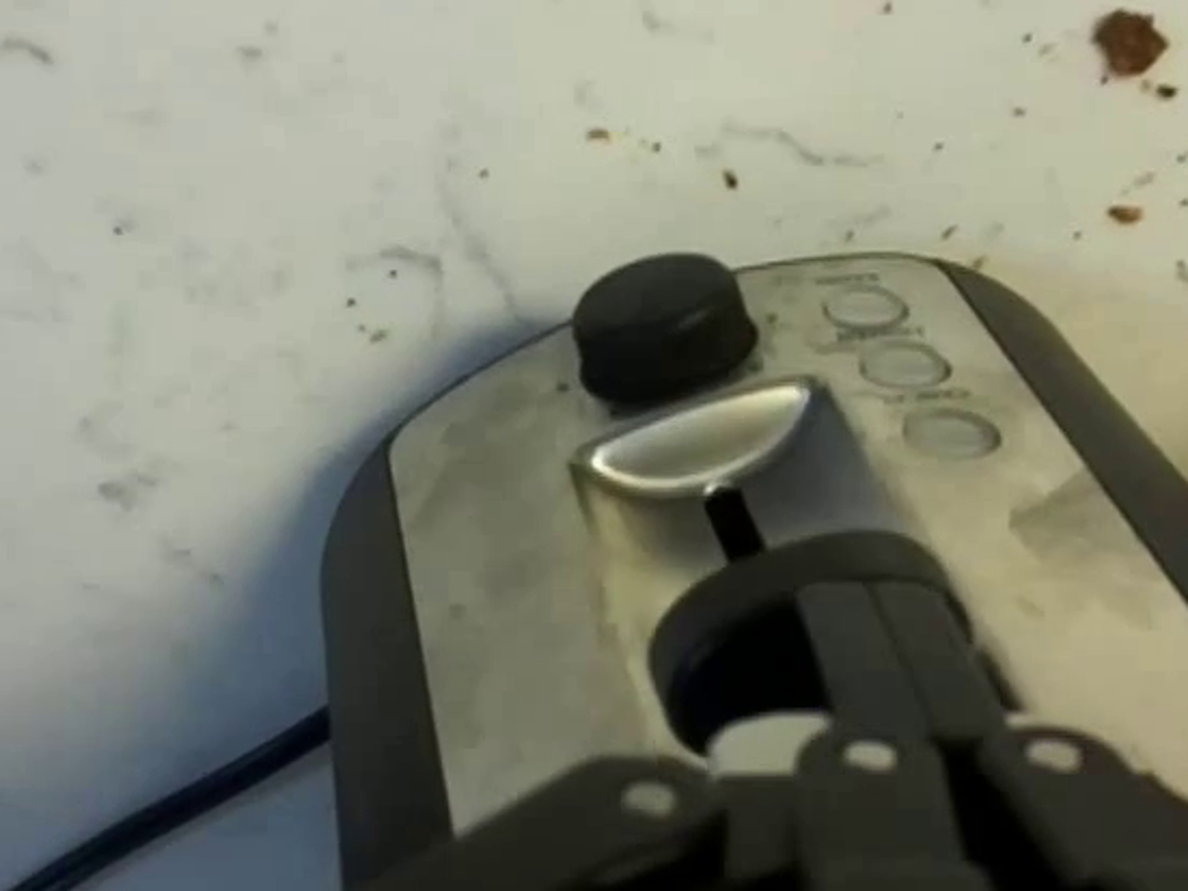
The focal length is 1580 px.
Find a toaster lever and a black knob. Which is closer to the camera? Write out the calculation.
Toaster lever: at (701, 635), depth ≈ 20.0 cm
Black knob: at (665, 326), depth ≈ 24.2 cm
Depths: 20.0 < 24.2
Closer to the camera: toaster lever
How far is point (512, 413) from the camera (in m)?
0.26
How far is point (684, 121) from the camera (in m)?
0.28
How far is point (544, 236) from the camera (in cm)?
28.2
